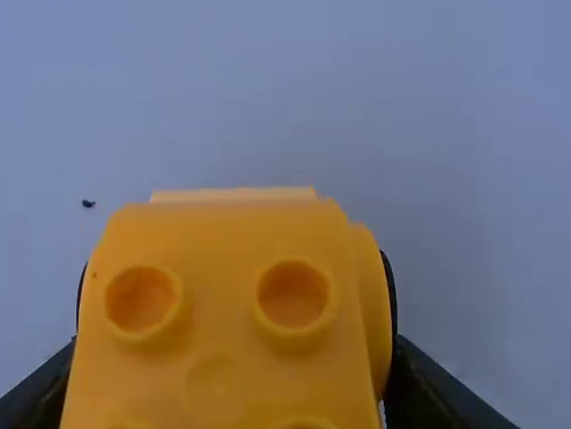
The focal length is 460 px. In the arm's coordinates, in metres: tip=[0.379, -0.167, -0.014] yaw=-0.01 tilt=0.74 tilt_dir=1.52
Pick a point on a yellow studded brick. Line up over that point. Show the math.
Yellow studded brick: at (219, 378)
Going straight down, the gripper lands at: (240, 364)
Offset right in the picture ≈ -0.004 m
Offset up in the picture ≈ 0.000 m
Picture right, in the arm's axes = (cos(yaw), sin(yaw)) = (cos(-0.01), sin(-0.01)) = (1.000, -0.010)
Picture up, in the arm's axes = (-sin(yaw), cos(yaw)) = (0.010, 1.000)
Move = offset right × picture right + offset up × picture up = -0.004 × (1.000, -0.010) + 0.000 × (0.010, 1.000) = (-0.004, 0.000) m
Goal = tip + move = (0.379, -0.167) + (-0.004, 0.000) = (0.375, -0.167) m
Distance to move = √((-0.004)² + 0.000²) = 0.004 m
Lined up to begin with (within 0.02 m)? 0.004 < 0.02, so yes
